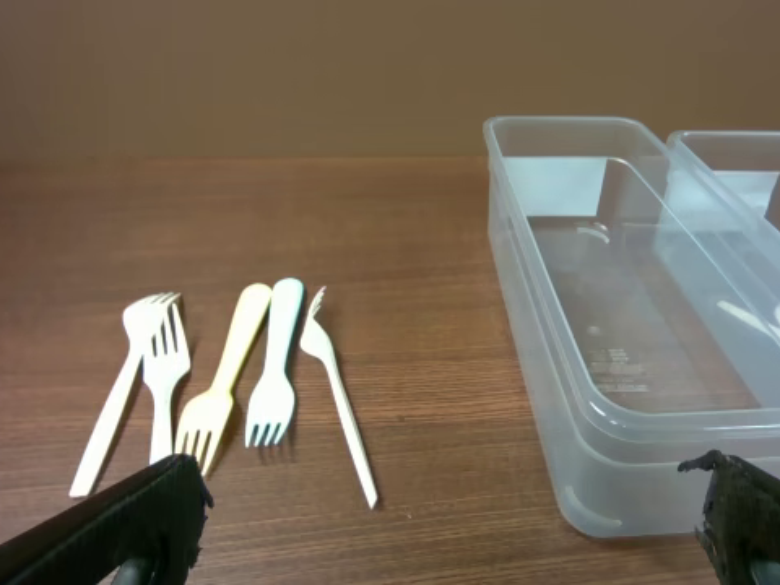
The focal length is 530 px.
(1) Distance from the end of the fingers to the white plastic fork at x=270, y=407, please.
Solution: My estimate: 23.1 centimetres.
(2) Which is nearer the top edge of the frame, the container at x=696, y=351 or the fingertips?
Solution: The container at x=696, y=351 is closer to the top edge than the fingertips.
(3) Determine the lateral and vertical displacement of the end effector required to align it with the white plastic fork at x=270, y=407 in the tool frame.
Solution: The gripper should go 10.6 centimetres to the left and 11.7 centimetres down.
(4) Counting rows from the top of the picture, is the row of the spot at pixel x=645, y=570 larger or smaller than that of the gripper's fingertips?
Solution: The row number is larger for the spot at pixel x=645, y=570.
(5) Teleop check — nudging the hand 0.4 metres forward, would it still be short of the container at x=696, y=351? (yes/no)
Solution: no
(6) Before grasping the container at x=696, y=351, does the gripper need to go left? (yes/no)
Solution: no
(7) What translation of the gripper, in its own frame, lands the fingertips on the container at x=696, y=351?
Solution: Using the gripper's own axes, the move from the fingertips to the container at x=696, y=351 is 16.2 centimetres to the right, 12.1 centimetres down and 23.4 centimetres forward.
